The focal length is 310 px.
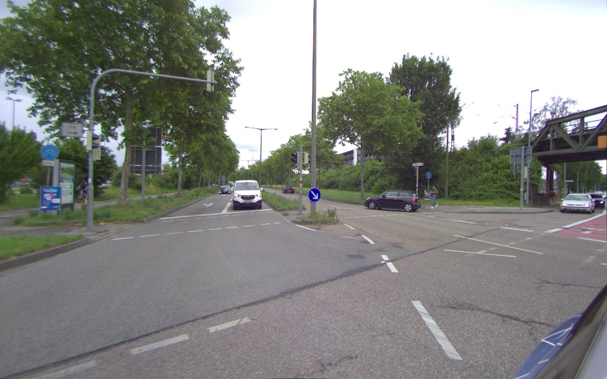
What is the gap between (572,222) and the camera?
1502cm

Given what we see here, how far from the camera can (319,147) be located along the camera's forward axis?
4758 cm

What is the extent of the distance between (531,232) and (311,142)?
38.1 metres

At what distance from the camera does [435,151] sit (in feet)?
128

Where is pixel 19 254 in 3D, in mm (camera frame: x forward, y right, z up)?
(6150, -5493, -1289)

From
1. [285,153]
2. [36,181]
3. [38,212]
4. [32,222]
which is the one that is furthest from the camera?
[285,153]

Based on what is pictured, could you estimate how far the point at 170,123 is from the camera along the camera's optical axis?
2761cm

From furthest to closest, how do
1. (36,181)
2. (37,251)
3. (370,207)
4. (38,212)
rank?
(36,181) > (370,207) > (38,212) > (37,251)

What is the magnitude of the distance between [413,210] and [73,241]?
62.8 feet

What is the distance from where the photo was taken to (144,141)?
16.4 meters

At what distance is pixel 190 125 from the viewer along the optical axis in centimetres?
2934

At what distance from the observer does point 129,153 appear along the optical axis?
1645 cm

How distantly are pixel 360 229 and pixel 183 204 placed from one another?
52.0 feet

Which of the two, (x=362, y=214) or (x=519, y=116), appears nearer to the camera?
(x=362, y=214)

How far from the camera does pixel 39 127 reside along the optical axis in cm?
1454

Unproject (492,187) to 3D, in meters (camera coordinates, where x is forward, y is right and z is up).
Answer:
(30.92, 19.04, -0.15)

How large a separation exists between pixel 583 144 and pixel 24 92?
4165 cm

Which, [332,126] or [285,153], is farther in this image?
[285,153]

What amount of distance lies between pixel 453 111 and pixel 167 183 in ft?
154

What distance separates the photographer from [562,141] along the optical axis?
32137mm

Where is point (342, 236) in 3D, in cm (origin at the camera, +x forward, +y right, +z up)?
(956, 132, -148)

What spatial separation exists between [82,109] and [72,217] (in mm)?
8659
